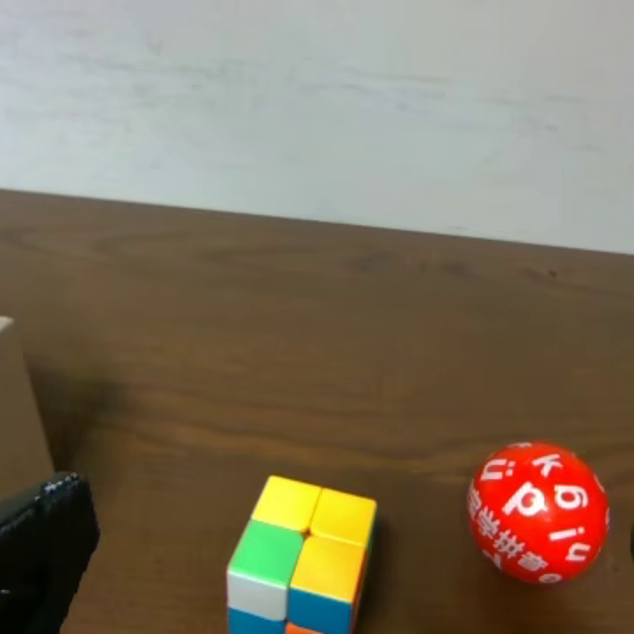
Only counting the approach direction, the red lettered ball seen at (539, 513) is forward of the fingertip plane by 4.5 in.
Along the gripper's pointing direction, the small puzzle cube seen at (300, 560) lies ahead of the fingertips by 3.4 in.
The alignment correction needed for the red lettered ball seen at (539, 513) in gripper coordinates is 3.0 in to the right and 4.2 in down.
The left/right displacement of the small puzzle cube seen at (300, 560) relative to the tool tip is 0.8 in to the left.
